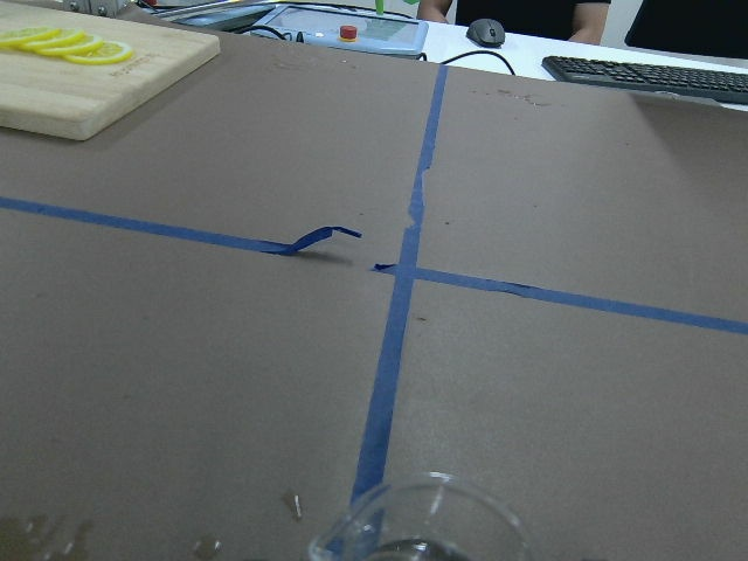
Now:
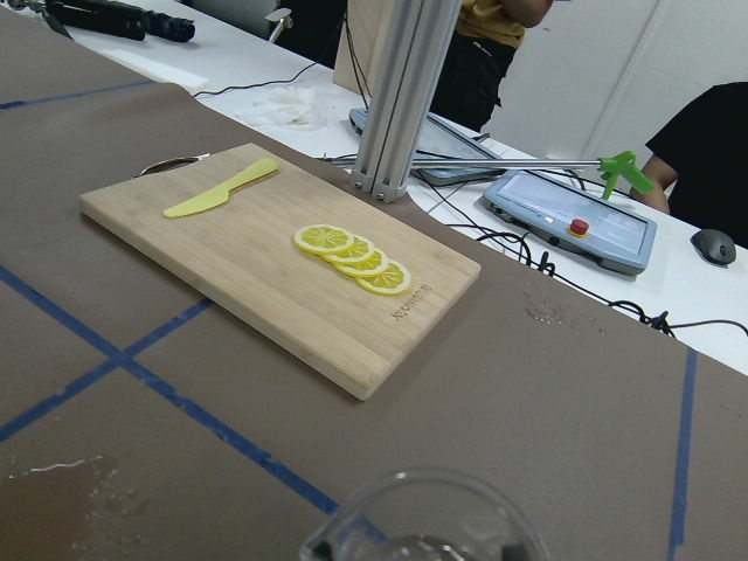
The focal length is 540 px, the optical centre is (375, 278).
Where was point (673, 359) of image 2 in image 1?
[425, 72]
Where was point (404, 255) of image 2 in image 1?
[127, 38]
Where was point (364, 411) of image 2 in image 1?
[83, 147]
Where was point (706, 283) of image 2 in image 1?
[482, 60]
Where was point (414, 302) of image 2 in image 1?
[137, 64]
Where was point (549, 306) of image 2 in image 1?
[299, 60]
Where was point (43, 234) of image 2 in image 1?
out of view
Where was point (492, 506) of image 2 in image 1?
[231, 176]
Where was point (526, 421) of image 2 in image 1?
[272, 126]
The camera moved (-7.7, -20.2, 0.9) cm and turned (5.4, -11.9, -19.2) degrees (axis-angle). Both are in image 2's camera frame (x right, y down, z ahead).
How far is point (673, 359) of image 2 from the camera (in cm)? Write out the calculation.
Match in image 1: (425, 72)
Lens distortion: small
With the camera's turn undone = (425, 72) rotated by (-5.4, 11.9, 19.2) degrees = (596, 165)
Shift in y = 165 − 359 = -194 px
Pixels from centre = 165 − 278 = -113 px
Depth = (focal length × move down − pixels from centre × move ahead) ÷ shift = (540 × (-20.2) − (-113) × 0.9) ÷ (-194) = (-10908 − (-101.7)) ÷ (-194) = -10806.3 ÷ (-194) = 55.7 cm
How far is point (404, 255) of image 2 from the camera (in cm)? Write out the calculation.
Match in image 1: (127, 38)
Lens distortion: small
With the camera's turn undone = (127, 38) rotated by (-5.4, 11.9, 19.2) degrees = (332, 63)
Shift in y = 63 − 255 = -192 px
Pixels from centre = 63 − 278 = -215 px
Depth = (focal length × move down − pixels from centre × move ahead) ÷ shift = (540 × (-20.2) − (-215) × 0.9) ÷ (-192) = (-10908 − (-193.5)) ÷ (-192) = -10714.5 ÷ (-192) = 55.8 cm
